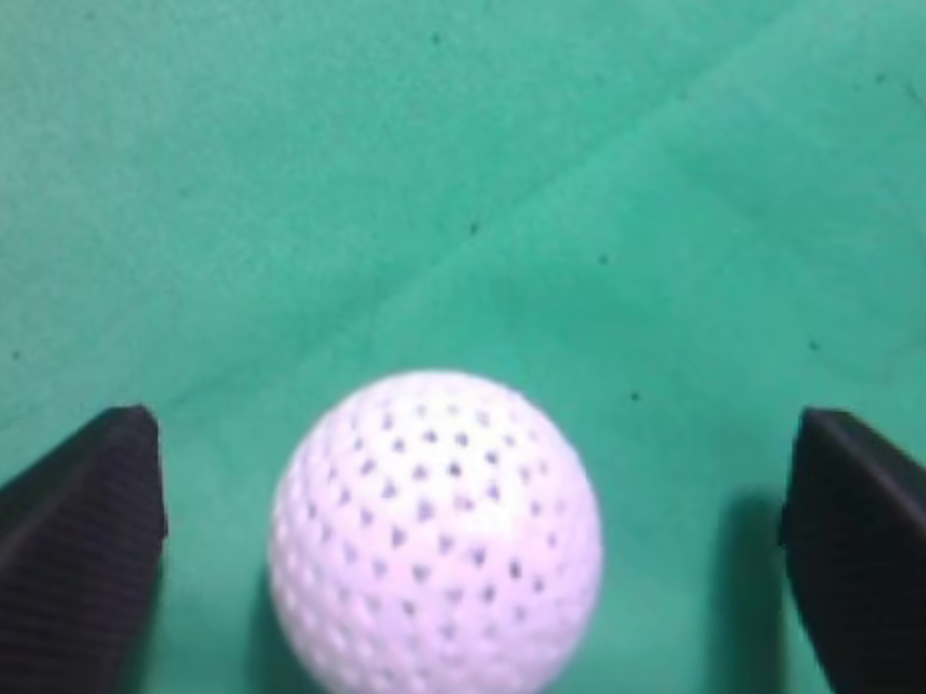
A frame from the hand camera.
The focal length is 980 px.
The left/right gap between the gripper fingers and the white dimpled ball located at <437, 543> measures 5 mm to the left.
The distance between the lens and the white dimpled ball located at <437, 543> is 103 mm.
